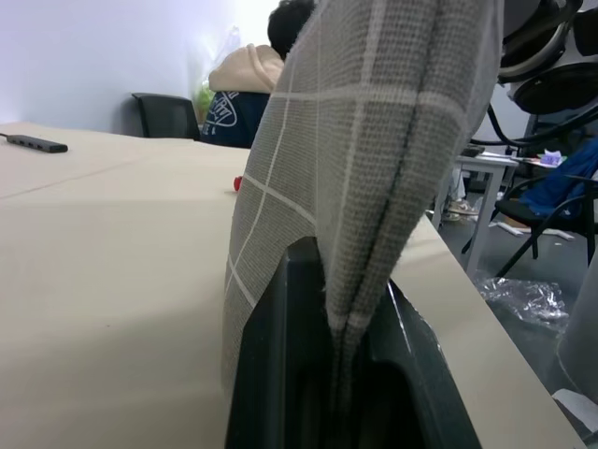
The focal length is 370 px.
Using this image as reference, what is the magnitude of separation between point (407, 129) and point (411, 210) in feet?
0.04

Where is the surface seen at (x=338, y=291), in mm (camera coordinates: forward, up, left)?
(61, -11, -7)

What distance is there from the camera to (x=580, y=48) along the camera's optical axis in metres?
0.25

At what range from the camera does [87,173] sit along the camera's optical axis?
1.351 feet

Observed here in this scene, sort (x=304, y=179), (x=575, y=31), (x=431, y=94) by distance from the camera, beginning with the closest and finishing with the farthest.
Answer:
(x=431, y=94)
(x=304, y=179)
(x=575, y=31)

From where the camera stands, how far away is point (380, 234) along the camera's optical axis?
0.06m

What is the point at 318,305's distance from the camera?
63mm

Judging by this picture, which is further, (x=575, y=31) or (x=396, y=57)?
(x=575, y=31)

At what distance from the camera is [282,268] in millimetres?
71

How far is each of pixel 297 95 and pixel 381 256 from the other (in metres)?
0.08

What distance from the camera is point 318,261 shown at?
73mm

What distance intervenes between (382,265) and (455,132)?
0.082ft

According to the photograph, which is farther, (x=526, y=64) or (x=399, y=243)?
(x=526, y=64)

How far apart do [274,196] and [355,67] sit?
0.214 ft

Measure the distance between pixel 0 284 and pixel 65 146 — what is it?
0.41 meters

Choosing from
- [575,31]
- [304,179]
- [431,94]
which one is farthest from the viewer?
[575,31]

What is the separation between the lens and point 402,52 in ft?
0.20

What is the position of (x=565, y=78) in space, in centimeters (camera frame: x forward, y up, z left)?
(26.8, 11.0, -19.9)

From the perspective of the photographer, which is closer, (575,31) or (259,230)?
(259,230)

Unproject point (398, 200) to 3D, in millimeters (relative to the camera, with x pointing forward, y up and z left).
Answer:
(59, 4, -16)

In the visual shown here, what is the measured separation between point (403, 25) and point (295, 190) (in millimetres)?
62

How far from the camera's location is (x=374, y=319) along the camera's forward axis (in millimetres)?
62

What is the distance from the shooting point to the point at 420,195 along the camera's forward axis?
0.196 ft
